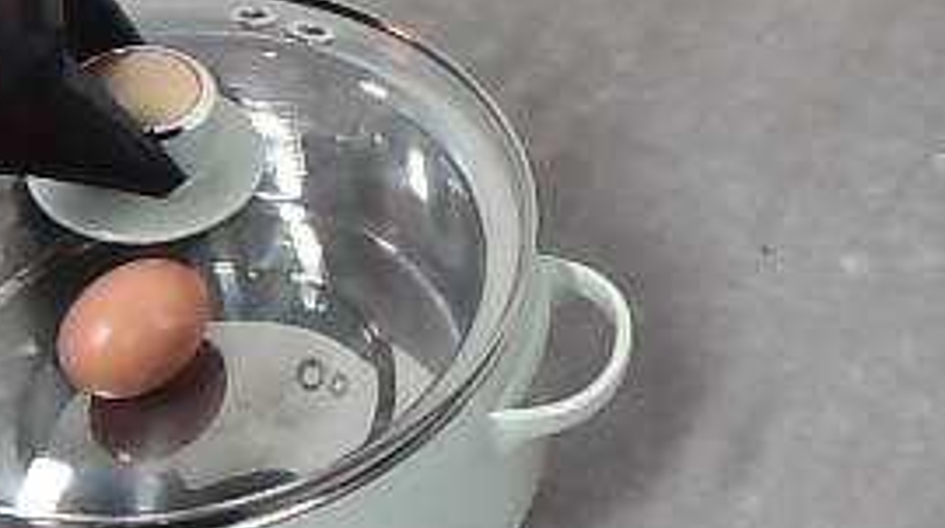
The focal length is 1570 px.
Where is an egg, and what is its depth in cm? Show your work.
Position in the image: (131, 330)
Edges: (61, 328), (204, 328)
Size in pixels = 204 - 61 = 143 px
True size ~ 4.7 cm
Distance from the camera = focal length * true size / size in pixels = 1570 * 4.7 / 143 = 51.6 cm
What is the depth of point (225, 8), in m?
0.559
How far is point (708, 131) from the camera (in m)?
0.749
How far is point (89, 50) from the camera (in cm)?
48.9
